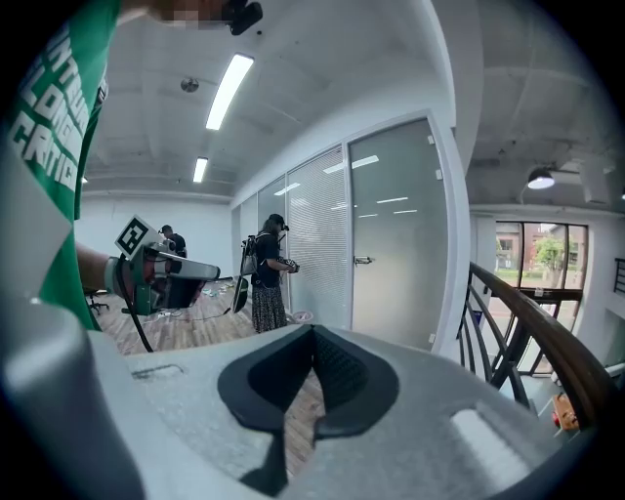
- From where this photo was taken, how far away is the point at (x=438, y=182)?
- About 90.1 centimeters.
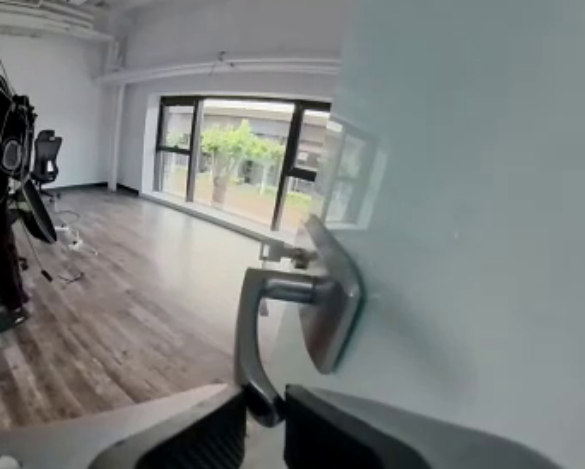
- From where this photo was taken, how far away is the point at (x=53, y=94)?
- About 288.2 centimeters.
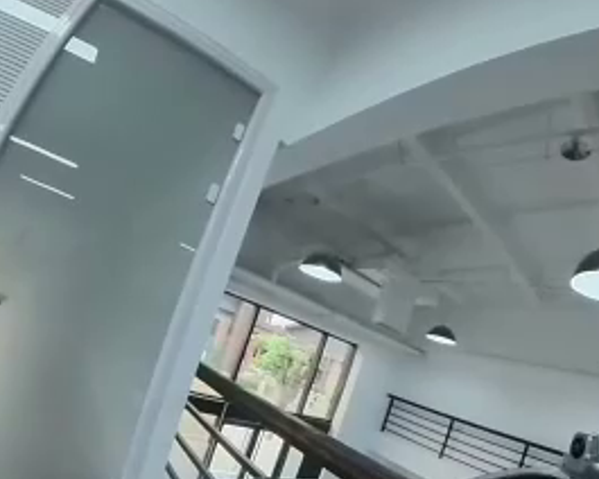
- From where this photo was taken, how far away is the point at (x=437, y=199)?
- About 385.0 centimeters.
